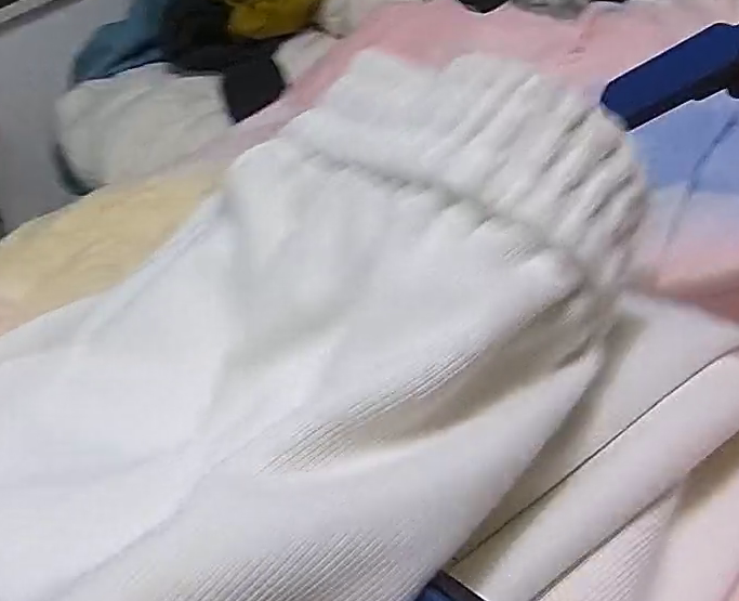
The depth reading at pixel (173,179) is 2 ft.
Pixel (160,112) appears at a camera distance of 4 ft.
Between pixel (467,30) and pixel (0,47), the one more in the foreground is pixel (467,30).
